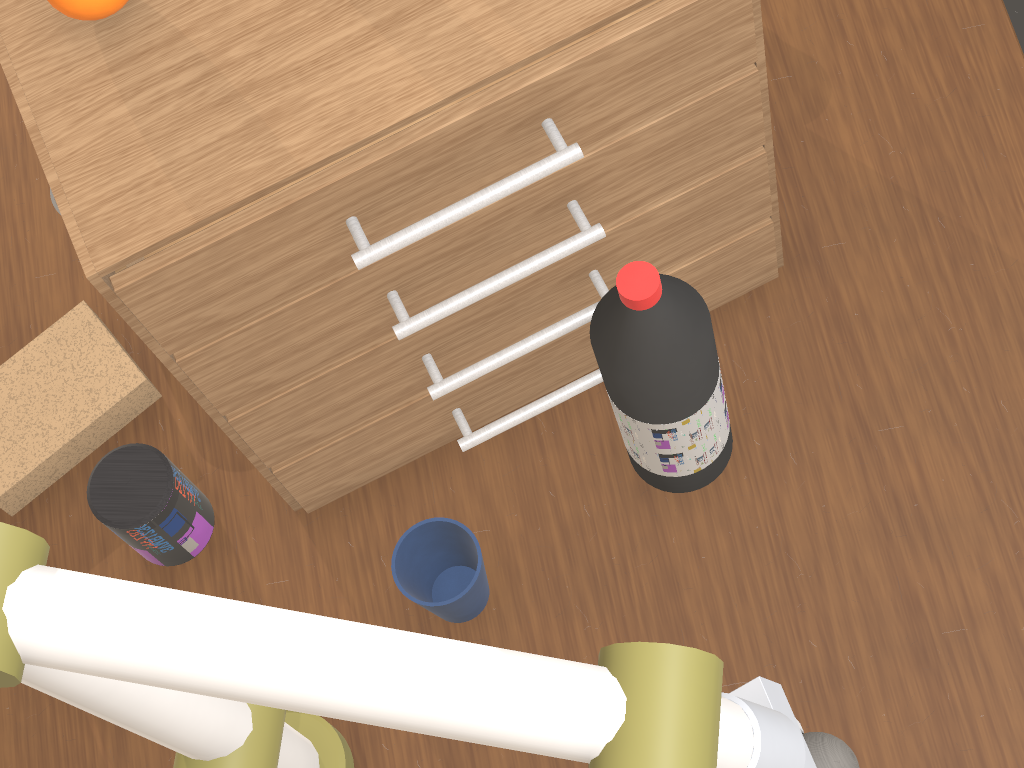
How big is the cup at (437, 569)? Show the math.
Actual size ≈ 8.6 cm
Endpoints: (426, 519), (450, 621)
Apparent size = sqrt((450 - 426)^2 + (621 - 519)^2) = 105 px
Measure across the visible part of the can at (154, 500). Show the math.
Actual size ≈ 7.1 cm
Endpoints: (119, 536), (182, 473)
Apparent size = sqrt((182 - 119)^2 + (536 - 473)^2) = 89 px
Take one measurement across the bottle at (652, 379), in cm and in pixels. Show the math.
Actual size ≈ 8.5 cm
Endpoints: (608, 394), (717, 358)
Apparent size = sqrt((717 - 608)^2 + (394 - 358)^2) = 115 px
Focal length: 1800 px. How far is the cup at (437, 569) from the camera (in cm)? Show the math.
Depth = focal length * actual size / apparent size = 1800 * 8.6 / 105 = 147.4 cm
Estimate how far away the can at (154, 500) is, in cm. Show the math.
Depth = focal length * actual size / apparent size = 1800 * 7.1 / 89 = 143.6 cm
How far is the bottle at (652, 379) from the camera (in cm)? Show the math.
Depth = focal length * actual size / apparent size = 1800 * 8.5 / 115 = 133.0 cm
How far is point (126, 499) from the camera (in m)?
1.449
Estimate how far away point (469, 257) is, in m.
1.284
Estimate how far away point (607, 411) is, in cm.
152.4
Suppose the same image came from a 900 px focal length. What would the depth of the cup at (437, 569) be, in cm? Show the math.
Depth = focal length * actual size / apparent size = 900 * 8.6 / 105 = 73.7 cm
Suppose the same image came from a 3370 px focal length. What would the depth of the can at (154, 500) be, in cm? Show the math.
Depth = focal length * actual size / apparent size = 3370 * 7.1 / 89 = 268.8 cm
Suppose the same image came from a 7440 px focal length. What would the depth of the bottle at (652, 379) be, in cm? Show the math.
Depth = focal length * actual size / apparent size = 7440 * 8.5 / 115 = 549.9 cm
